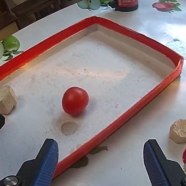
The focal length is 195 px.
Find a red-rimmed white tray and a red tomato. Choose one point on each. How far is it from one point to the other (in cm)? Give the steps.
Red-rimmed white tray: at (126, 116), depth ≈ 20.1 cm
Red tomato: at (74, 100), depth ≈ 22.6 cm
Difference across the image ≈ 5.9 cm
Depth difference = 22.6 − 20.1 = 2.5 cm
Straight-line distance = √(difference across the image² + depth difference²) = √(5.9² + 2.5²) = 6.4 cm
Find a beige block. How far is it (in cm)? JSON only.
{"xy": [3, 97], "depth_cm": 24.1}
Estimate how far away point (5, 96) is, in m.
0.242
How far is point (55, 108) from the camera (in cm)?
25.4
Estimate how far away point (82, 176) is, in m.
0.190
